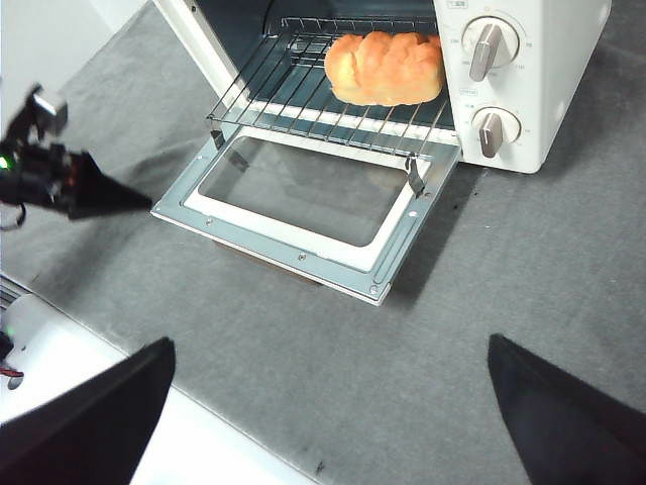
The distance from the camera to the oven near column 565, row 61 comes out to 33 cm.
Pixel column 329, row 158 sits 51 cm from the camera.
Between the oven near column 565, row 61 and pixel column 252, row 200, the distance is 33 cm.
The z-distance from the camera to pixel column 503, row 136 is 35 cm.
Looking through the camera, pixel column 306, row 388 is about 37 cm away.
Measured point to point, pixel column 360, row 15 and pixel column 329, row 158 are 16 cm apart.
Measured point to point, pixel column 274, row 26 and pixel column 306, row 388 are 41 cm apart.
